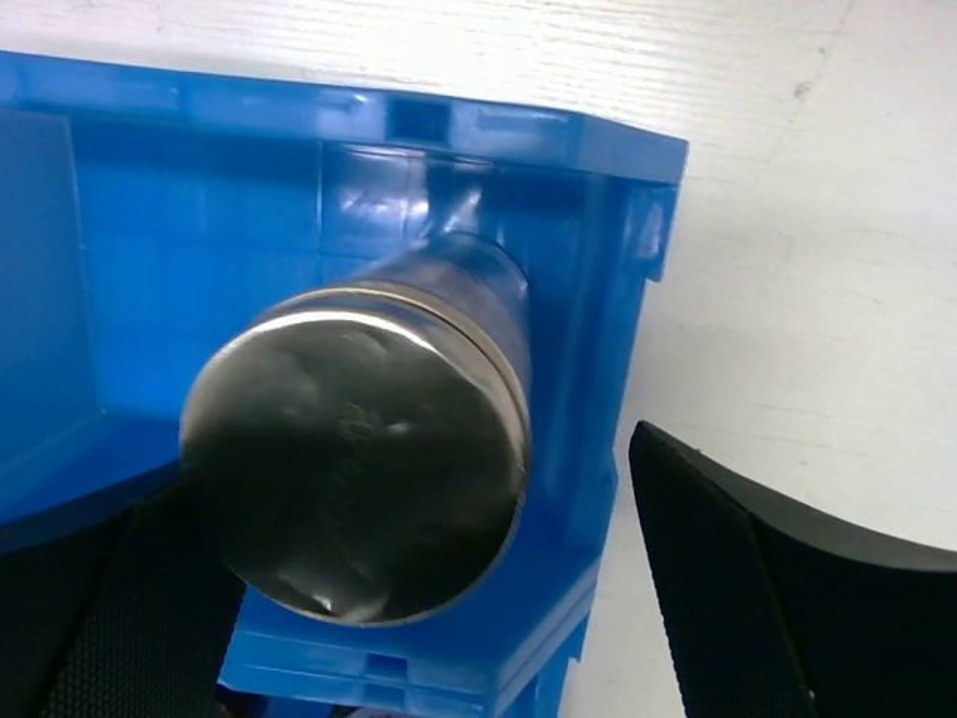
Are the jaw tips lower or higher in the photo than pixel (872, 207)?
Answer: Lower.
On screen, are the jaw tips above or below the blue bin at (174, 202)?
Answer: Below.
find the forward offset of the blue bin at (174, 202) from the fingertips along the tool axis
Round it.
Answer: Roughly 0.12 metres.
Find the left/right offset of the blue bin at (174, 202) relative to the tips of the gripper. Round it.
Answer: Left 0.12 metres.
